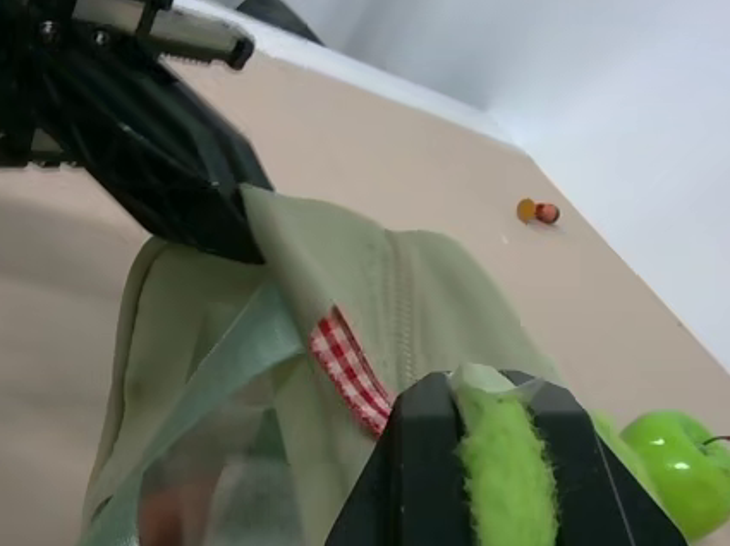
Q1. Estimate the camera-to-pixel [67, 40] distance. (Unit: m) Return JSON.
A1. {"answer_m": 0.161}

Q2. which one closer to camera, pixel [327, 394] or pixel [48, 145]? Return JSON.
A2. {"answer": "pixel [327, 394]"}

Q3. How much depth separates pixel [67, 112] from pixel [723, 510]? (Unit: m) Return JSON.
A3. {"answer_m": 0.194}

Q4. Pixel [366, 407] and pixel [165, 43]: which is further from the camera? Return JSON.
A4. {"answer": "pixel [165, 43]"}

